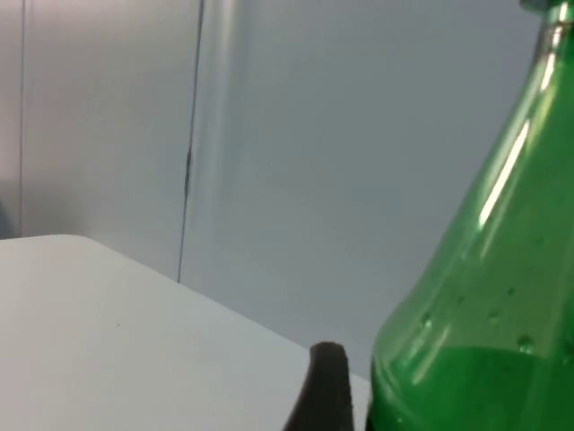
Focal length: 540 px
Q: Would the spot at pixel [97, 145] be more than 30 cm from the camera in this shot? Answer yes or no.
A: Yes.
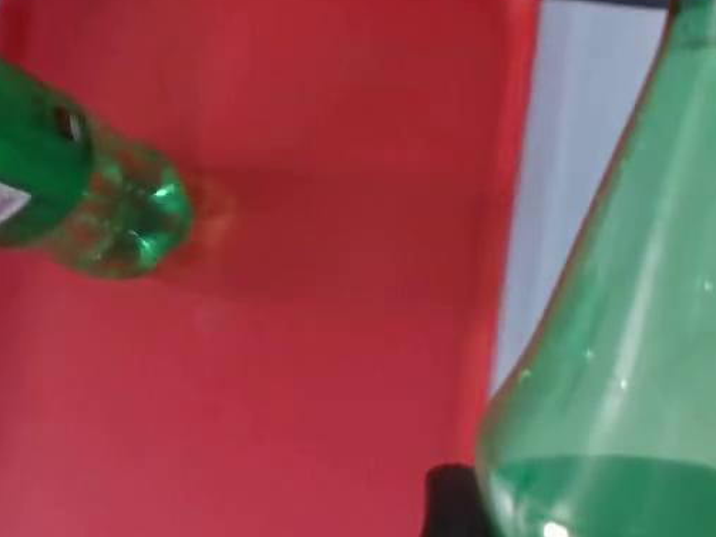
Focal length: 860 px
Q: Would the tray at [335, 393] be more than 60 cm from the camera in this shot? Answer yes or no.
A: No.
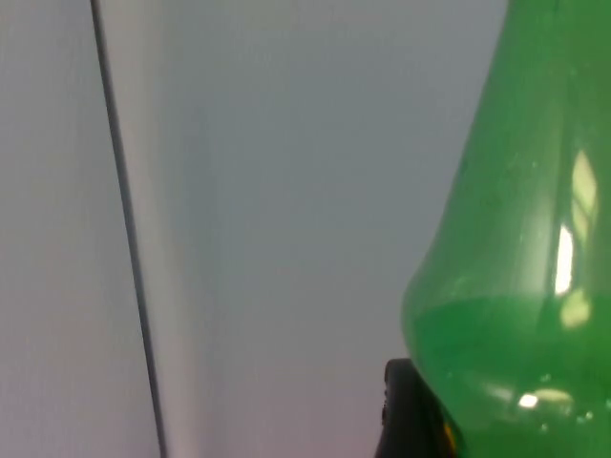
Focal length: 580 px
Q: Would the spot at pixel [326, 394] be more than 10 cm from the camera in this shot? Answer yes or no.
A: Yes.
